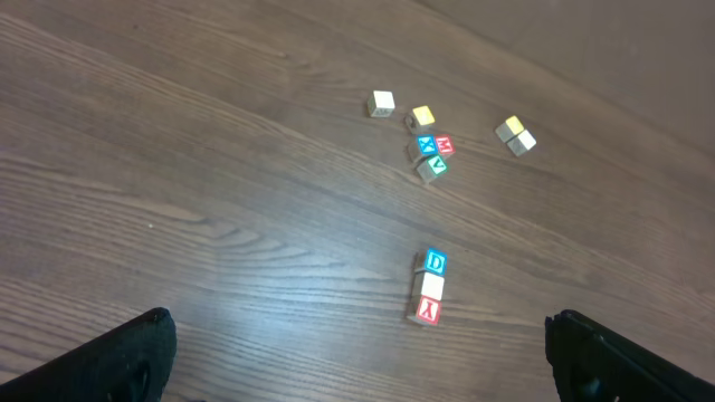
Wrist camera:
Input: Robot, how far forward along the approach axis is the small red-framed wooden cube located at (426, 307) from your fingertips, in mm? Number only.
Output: 288
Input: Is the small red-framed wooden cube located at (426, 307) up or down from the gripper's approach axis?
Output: down
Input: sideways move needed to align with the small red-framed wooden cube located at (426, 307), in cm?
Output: right by 8.6
